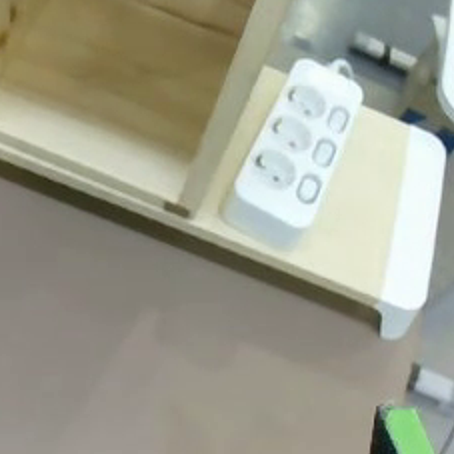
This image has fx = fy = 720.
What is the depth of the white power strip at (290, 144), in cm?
60.6
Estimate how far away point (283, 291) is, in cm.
62.3
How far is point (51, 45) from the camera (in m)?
0.618
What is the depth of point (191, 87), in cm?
62.0
